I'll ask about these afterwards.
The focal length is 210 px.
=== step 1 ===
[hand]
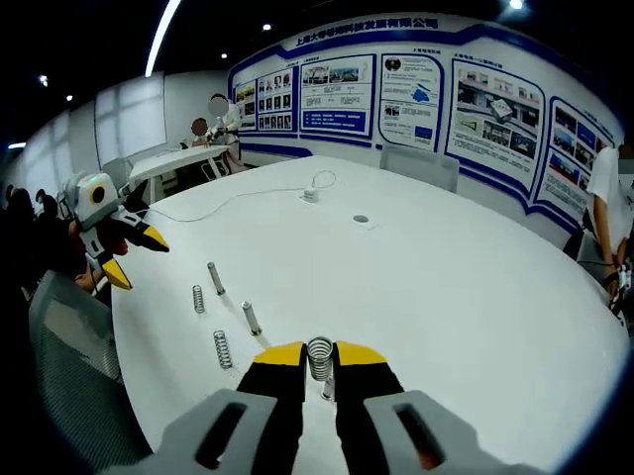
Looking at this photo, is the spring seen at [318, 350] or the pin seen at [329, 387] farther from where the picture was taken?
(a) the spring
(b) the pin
b

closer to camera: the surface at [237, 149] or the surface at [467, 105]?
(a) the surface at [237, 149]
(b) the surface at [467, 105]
b

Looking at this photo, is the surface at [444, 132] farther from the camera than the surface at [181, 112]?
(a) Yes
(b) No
b

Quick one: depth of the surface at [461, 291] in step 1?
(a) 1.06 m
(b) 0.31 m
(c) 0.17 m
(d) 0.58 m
b

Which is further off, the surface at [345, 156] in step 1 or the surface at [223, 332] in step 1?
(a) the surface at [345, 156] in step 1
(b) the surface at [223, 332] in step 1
a

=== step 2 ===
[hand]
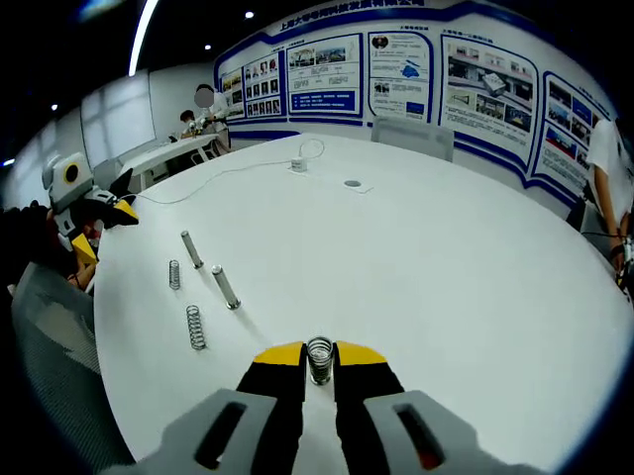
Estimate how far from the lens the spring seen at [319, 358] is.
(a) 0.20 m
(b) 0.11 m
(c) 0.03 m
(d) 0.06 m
b

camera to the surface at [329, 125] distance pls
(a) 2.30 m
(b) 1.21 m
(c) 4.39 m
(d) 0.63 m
a

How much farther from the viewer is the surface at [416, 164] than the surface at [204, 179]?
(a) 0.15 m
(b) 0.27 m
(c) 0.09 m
c

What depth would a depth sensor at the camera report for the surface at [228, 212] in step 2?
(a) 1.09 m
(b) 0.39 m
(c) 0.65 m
b

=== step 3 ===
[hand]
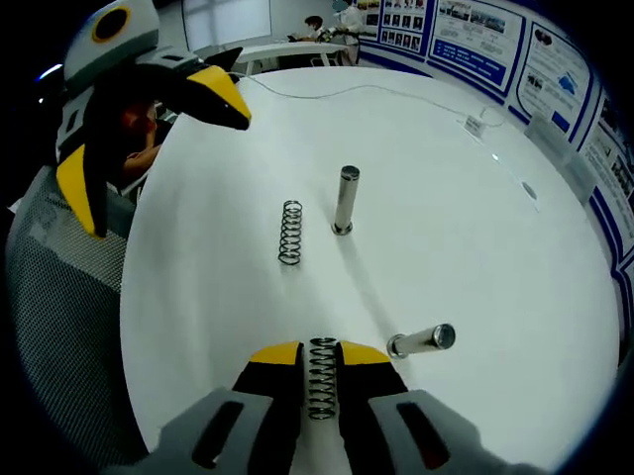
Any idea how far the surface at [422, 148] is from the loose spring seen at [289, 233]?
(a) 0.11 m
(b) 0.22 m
b

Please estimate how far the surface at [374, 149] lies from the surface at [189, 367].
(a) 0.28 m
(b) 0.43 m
a

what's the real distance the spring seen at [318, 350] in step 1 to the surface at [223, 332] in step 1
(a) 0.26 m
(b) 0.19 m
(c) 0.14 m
b

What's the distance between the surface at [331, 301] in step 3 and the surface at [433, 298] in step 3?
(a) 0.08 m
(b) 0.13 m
a

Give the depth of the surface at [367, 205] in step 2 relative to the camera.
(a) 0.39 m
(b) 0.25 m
a

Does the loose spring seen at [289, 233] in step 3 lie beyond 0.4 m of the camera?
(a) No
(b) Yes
a

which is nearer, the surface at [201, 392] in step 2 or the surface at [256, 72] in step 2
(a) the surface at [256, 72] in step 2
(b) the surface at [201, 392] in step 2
b

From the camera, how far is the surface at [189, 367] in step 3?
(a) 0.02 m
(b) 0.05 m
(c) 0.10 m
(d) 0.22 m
c

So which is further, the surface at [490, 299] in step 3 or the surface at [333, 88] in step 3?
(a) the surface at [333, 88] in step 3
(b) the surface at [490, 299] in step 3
a

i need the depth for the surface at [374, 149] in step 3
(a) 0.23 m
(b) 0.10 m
a

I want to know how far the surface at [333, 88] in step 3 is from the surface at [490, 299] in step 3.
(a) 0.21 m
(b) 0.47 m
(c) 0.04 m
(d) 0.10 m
b

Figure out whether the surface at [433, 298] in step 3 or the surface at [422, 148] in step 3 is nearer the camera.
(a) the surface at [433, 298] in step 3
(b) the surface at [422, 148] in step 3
a

